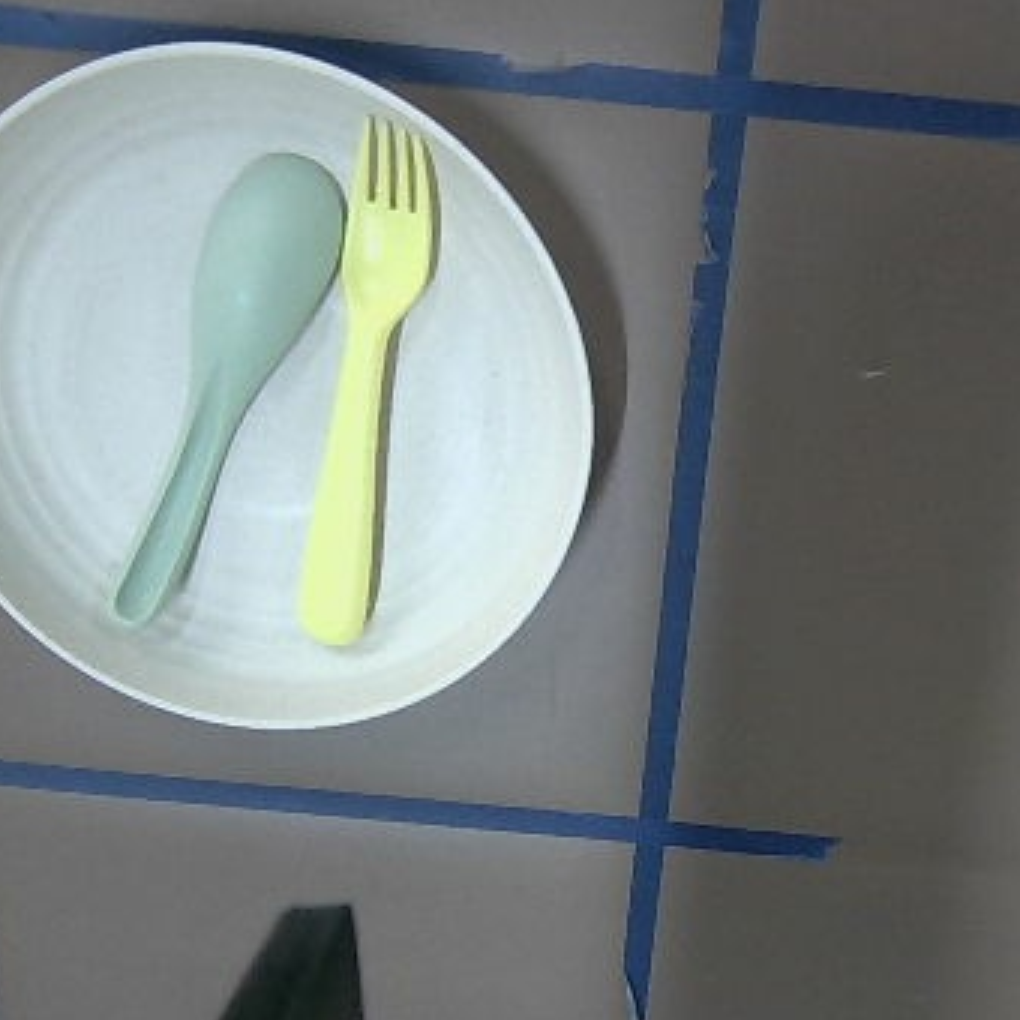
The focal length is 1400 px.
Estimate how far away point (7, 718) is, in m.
0.464
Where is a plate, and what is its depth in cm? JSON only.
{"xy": [490, 433], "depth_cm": 42.4}
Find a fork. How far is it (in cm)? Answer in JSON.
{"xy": [355, 388], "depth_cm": 40.9}
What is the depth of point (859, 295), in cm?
40.6
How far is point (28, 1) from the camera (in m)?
0.383
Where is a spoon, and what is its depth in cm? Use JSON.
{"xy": [229, 370], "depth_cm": 40.7}
